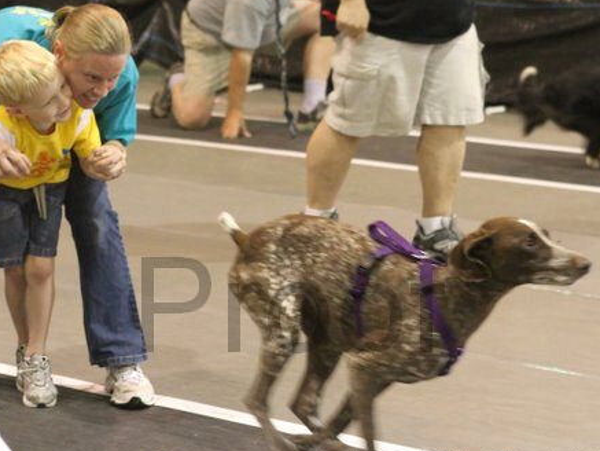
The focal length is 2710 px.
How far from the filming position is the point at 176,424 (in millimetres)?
7297

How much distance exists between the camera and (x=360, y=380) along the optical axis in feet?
20.0

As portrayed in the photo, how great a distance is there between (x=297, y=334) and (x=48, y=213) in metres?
1.23

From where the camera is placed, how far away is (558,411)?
25.0ft

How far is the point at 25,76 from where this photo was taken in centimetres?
636

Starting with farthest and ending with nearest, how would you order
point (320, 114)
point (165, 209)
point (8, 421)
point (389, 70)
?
point (320, 114), point (165, 209), point (389, 70), point (8, 421)

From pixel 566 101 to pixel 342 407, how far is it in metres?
9.01

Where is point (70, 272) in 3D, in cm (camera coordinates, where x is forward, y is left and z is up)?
(1031, 87, -18)

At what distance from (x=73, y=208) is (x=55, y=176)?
320 mm

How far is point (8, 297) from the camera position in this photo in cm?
744

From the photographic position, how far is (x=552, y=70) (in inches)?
736

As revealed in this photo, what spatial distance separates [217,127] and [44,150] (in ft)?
34.1

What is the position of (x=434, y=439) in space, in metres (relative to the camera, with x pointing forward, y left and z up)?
(7.18, -0.36, -0.57)

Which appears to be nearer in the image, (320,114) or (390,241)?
(390,241)

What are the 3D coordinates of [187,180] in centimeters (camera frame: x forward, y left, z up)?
(1393, 58, 23)

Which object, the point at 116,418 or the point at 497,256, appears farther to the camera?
the point at 116,418

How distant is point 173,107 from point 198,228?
5343 millimetres

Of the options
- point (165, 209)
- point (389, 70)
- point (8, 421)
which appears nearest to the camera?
point (8, 421)

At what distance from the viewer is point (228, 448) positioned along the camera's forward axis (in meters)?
6.95

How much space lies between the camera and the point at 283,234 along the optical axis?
6320 mm

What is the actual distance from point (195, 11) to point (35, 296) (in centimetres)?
974

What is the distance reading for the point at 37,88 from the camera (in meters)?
6.39

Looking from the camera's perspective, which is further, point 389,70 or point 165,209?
point 165,209
